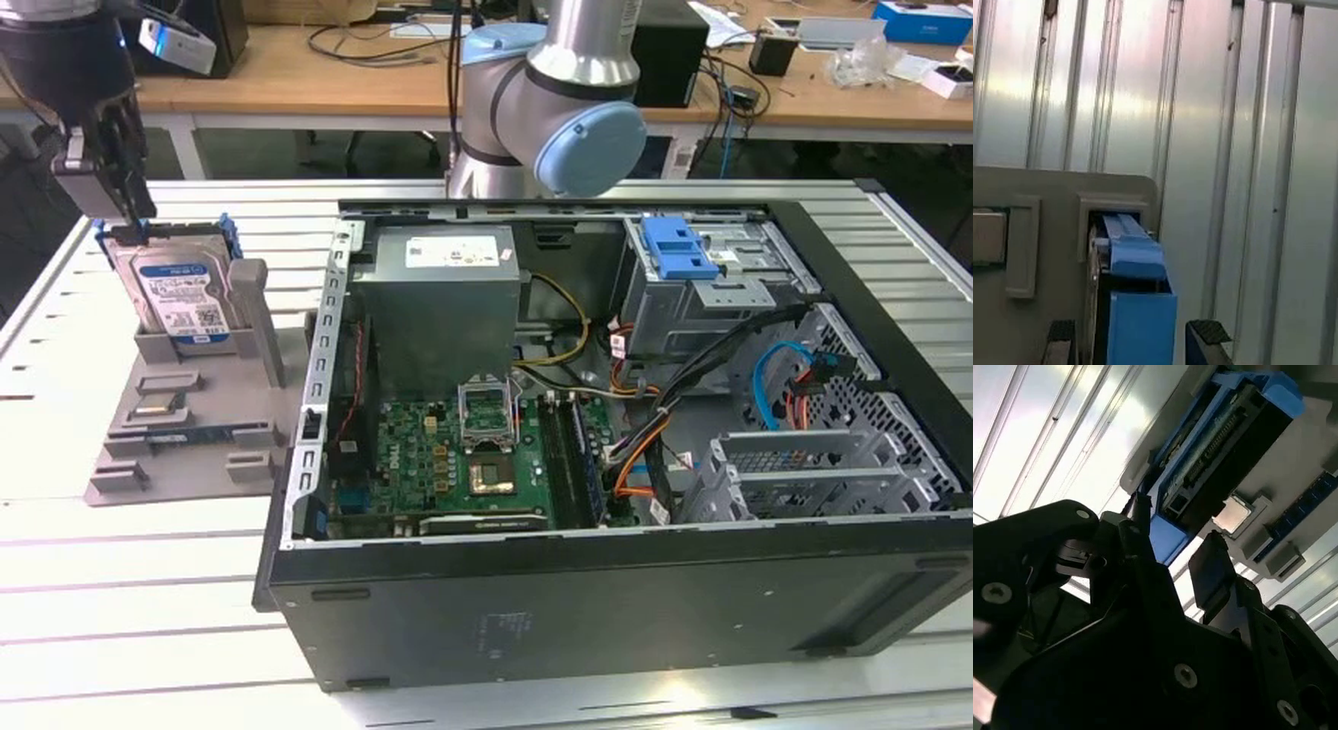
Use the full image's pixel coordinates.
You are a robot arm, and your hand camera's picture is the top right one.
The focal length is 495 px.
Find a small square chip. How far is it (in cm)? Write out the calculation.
Location: (976, 237)
Endpoints: (976, 265), (979, 208)
Size in pixels = √((979 - 976)² + (265 - 208)²) = 57 px
Actual size ≈ 3.4 cm
Depth = focal length · actual size / size in pixels = 495 · 3.4 / 57 = 29.5 cm
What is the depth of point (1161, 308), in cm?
15.1
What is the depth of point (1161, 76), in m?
0.316
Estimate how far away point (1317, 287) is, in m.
0.315
